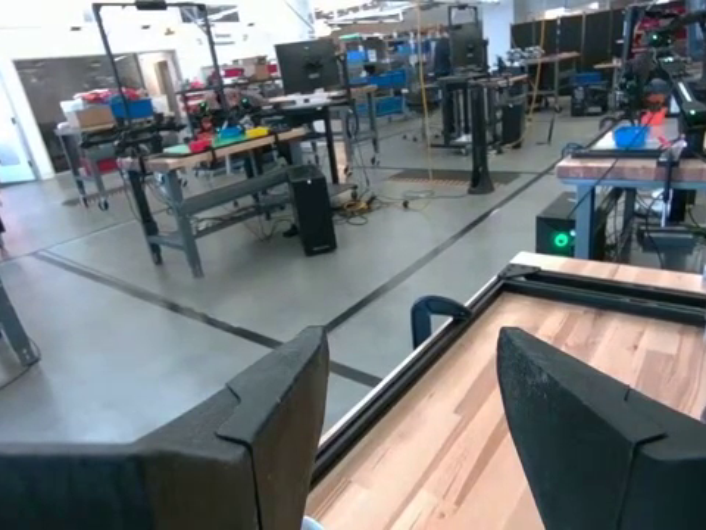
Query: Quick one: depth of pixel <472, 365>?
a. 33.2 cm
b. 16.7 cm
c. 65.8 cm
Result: c
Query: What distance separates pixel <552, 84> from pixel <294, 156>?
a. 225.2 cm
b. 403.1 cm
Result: b
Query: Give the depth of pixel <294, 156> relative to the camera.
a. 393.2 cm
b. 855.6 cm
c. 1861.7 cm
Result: a
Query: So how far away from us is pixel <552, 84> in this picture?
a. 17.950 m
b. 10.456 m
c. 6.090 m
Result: c
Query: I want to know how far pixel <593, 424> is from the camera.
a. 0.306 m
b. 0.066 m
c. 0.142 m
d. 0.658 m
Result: b
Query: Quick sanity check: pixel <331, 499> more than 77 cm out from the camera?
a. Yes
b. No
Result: b
